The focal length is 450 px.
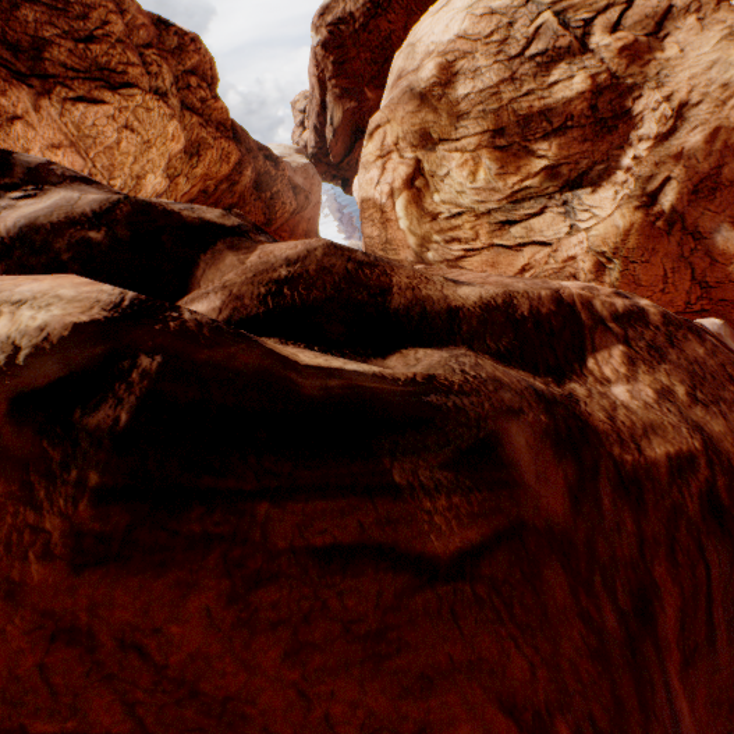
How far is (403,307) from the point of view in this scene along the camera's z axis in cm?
579

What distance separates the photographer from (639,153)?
826 inches

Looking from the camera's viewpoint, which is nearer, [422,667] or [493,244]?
[422,667]

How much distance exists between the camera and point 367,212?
28321mm

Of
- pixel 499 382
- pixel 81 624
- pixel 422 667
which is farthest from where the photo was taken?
pixel 499 382

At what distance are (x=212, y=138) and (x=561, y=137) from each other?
22047 millimetres

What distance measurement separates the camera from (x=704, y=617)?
14.7 ft

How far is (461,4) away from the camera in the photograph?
87.5 ft

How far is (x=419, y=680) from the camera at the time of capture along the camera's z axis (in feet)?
8.11

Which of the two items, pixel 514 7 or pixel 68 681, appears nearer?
pixel 68 681

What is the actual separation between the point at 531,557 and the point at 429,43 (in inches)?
1186

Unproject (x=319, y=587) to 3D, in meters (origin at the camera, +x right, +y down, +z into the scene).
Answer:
(-0.25, 1.16, 2.47)

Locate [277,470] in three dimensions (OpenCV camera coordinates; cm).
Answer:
(-52, 60, 270)

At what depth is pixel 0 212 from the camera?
19.0 ft

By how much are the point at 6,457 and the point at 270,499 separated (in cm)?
128

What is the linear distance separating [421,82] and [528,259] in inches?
483

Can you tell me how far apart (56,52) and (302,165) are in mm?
26821

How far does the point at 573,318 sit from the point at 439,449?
12.6 feet

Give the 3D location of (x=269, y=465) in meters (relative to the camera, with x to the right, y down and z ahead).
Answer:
(-0.56, 0.57, 2.68)

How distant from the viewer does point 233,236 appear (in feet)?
21.3

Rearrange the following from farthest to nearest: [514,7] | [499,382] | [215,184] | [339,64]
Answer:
1. [339,64]
2. [215,184]
3. [514,7]
4. [499,382]

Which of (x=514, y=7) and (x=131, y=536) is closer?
(x=131, y=536)

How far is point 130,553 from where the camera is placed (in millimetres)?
2275
